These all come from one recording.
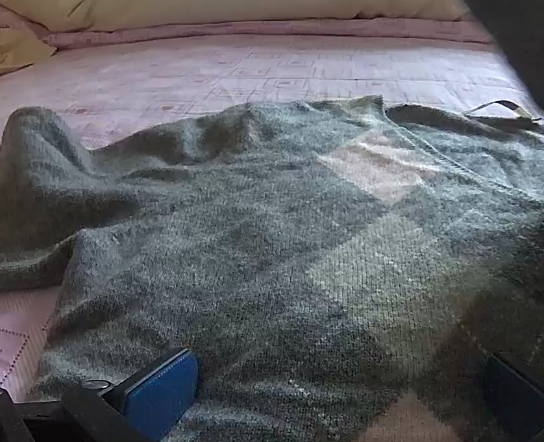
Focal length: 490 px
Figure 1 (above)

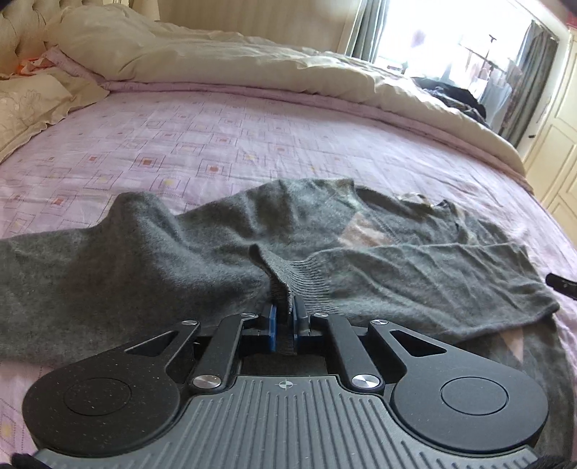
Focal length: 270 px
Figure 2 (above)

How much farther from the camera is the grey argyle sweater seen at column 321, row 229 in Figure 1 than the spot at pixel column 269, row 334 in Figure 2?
102 mm

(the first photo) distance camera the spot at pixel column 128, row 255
184 mm

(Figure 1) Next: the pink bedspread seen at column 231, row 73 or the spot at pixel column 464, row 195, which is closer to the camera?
the spot at pixel column 464, row 195

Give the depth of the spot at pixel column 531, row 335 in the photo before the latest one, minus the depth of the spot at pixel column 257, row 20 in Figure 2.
-1378 mm

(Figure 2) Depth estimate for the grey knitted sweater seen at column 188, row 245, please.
190 mm

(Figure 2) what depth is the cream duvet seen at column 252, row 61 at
494 mm

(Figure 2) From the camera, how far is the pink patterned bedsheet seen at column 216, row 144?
326 mm

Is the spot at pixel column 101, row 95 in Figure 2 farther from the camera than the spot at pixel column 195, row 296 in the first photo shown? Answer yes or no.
yes

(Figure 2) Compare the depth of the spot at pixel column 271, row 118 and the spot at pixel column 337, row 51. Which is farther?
the spot at pixel column 337, row 51

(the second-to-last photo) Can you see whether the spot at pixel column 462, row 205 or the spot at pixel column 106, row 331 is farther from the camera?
the spot at pixel column 462, row 205

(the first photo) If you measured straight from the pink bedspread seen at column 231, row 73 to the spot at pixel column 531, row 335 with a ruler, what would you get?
383 mm

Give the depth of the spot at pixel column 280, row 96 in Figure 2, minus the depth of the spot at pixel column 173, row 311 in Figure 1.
381 mm

